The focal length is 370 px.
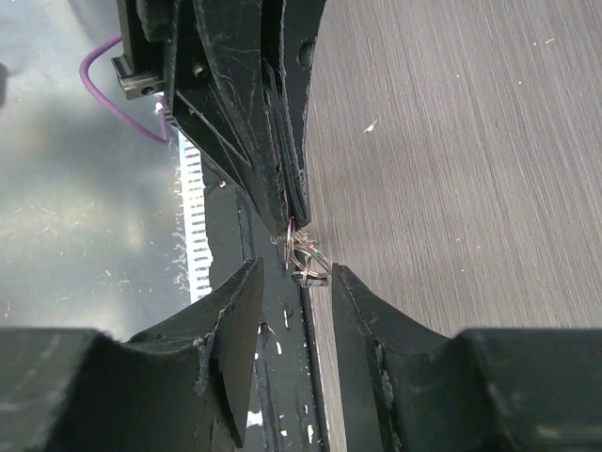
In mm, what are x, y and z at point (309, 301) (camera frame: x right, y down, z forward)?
(9, 86, 418)

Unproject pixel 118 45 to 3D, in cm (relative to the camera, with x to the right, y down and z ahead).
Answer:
(-25.7, -25.0, 50.7)

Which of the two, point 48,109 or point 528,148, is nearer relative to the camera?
point 528,148

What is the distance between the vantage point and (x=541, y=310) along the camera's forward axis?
1.277 ft

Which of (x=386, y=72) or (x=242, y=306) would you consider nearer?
(x=242, y=306)

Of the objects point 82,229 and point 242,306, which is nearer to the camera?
point 242,306

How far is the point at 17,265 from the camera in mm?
459

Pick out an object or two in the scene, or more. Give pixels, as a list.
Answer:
- keyring [306,262]

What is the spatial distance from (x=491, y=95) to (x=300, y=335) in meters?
0.364

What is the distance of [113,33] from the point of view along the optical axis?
51.4 cm

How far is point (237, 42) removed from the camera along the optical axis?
0.119 m

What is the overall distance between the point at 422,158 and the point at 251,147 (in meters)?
0.335

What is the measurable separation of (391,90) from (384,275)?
22.9cm

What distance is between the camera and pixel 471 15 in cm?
46.5

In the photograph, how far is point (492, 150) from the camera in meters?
0.428

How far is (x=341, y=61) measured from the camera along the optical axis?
47.2cm

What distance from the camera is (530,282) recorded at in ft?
1.298

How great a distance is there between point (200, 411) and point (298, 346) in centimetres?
35.7
